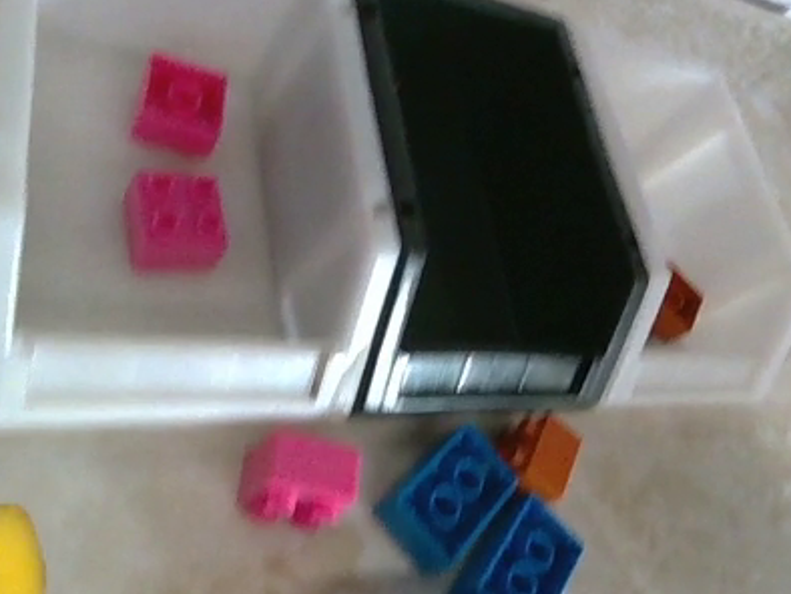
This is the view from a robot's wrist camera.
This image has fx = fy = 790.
To put the orange brick @ (x=545, y=452) dead centre, is aiming the camera a bit more to the right the correct fix? Return JSON.
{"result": "yes"}
Is it untrue that the orange brick @ (x=545, y=452) is not right of the stray magenta brick @ (x=300, y=480)? Return JSON.
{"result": "yes"}
